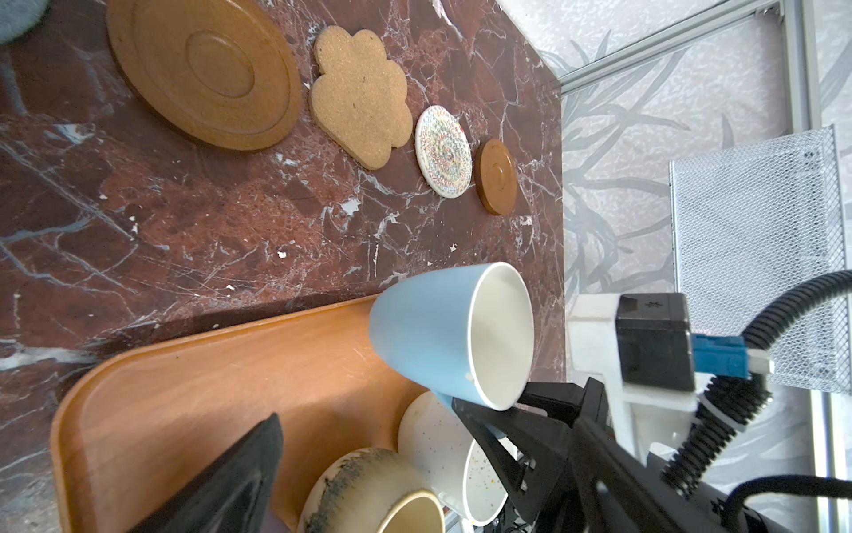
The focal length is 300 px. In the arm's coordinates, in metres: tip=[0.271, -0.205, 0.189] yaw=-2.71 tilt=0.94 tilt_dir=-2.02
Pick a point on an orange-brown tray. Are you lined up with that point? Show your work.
Orange-brown tray: at (152, 415)
Going straight down, the gripper lands at: (241, 356)
Offset right in the picture ≈ -0.047 m
Offset up in the picture ≈ -0.025 m
Picture right, in the arm's axes = (cos(yaw), sin(yaw)) = (cos(-2.71), sin(-2.71)) = (-0.908, -0.418)
Picture up, in the arm's axes = (-sin(yaw), cos(yaw)) = (0.418, -0.908)
Move = offset right × picture right + offset up × picture up = -0.047 × (-0.908, -0.418) + (-0.025) × (0.418, -0.908) = (0.032, 0.042) m
New position = tip + move = (0.271, -0.205) + (0.032, 0.042) = (0.303, -0.163) m
Length of the move = √(0.032² + 0.042²) = 0.053 m
Lined up (within 0.02 m)? 0.053 ≥ 0.02, so no
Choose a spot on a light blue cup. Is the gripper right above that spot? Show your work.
Light blue cup: at (451, 320)
Going straight down, the gripper lands at: (241, 356)
Offset right in the picture ≈ 0.064 m
Offset up in the picture ≈ 0.028 m
Picture right, in the arm's axes = (cos(yaw), sin(yaw)) = (cos(-2.71), sin(-2.71)) = (-0.908, -0.418)
Picture up, in the arm's axes = (-sin(yaw), cos(yaw)) = (0.418, -0.908)
Move = offset right × picture right + offset up × picture up = 0.064 × (-0.908, -0.418) + 0.028 × (0.418, -0.908) = (-0.046, -0.052) m
New position = tip + move = (0.271, -0.205) + (-0.046, -0.052) = (0.225, -0.257) m
Length of the move = √((-0.046)² + (-0.052)²) = 0.069 m
Lined up (within 0.02 m)? 0.069 ≥ 0.02, so no
